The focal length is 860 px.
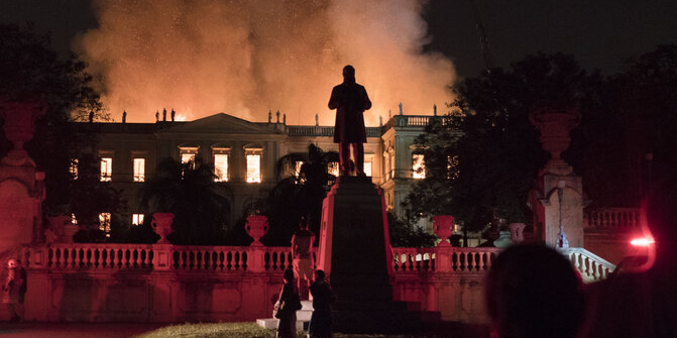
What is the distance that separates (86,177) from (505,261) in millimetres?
36558

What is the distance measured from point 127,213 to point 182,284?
55.1 metres

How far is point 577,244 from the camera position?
78.5 feet

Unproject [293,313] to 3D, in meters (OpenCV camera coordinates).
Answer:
(-0.72, 2.29, 13.68)

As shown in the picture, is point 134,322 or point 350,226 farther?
point 134,322

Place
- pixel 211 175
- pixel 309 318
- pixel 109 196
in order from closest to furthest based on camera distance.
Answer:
pixel 309 318
pixel 109 196
pixel 211 175

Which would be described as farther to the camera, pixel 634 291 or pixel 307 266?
pixel 307 266

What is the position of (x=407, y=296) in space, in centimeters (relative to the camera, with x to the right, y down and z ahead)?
(188, 349, 2362)

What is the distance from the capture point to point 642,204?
3185mm

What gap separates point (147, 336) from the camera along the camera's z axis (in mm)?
15794

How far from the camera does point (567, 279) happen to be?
2354 millimetres

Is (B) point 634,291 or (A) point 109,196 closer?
(B) point 634,291

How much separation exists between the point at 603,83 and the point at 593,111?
358 cm

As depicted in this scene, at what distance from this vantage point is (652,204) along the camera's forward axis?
2.95 meters

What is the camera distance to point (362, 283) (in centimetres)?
1732

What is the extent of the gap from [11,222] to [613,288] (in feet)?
78.2

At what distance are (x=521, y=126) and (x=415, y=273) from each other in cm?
1524

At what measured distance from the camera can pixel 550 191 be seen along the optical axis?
77.6 feet

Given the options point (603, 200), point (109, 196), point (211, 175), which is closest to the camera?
point (603, 200)

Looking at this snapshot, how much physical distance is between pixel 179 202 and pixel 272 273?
2651 cm

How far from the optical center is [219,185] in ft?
195

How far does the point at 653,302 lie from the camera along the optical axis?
274 centimetres

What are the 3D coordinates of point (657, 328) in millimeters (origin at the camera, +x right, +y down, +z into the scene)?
(1007, 504, 2702)
